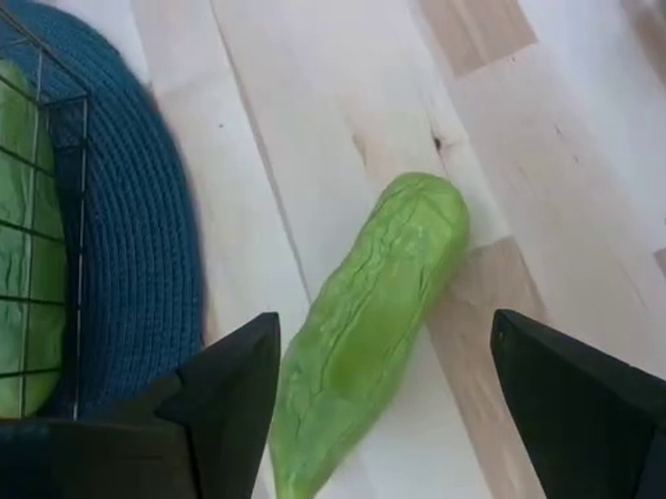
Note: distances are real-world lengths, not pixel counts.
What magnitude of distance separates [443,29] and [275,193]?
109 millimetres

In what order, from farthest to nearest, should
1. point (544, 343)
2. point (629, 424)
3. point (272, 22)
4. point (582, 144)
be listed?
point (272, 22) > point (582, 144) > point (544, 343) > point (629, 424)

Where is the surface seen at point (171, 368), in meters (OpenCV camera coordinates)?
(-0.075, 0.055, 0.210)

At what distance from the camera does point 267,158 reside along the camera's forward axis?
0.218 meters

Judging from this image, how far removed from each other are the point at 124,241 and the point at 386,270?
0.145m

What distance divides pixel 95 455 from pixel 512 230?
174 mm

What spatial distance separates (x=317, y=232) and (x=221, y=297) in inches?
2.15

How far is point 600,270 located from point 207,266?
6.71 inches

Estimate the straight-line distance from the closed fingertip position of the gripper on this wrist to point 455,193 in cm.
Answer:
7.1

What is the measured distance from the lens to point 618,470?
0.204 feet

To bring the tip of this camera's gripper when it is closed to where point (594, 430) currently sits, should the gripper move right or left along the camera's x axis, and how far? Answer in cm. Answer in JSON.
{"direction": "right", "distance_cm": 2.7}

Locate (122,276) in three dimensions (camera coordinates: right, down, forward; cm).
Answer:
(-10.4, 1.3, 22.5)

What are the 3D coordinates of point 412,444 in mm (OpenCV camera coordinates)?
(32, 79, 179)

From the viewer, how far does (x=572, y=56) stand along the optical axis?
19.0cm

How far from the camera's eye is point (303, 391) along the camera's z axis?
0.510 ft

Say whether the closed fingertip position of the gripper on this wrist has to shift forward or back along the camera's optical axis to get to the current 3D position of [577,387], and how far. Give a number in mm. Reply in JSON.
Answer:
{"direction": "back", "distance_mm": 38}

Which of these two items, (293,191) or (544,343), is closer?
(544,343)

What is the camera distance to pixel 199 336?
20.9 cm

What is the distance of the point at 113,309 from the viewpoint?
22.3 centimetres

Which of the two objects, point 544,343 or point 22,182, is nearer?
point 544,343

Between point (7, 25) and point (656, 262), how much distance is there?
0.366m

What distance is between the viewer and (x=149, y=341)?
0.215 metres

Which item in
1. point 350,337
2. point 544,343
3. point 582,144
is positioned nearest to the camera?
point 544,343

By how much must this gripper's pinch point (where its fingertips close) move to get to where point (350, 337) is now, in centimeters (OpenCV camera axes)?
(-0.7, 1.0, 4.3)

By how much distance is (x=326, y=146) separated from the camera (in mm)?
211

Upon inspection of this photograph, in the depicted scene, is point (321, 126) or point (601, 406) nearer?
point (601, 406)

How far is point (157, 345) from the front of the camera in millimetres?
213
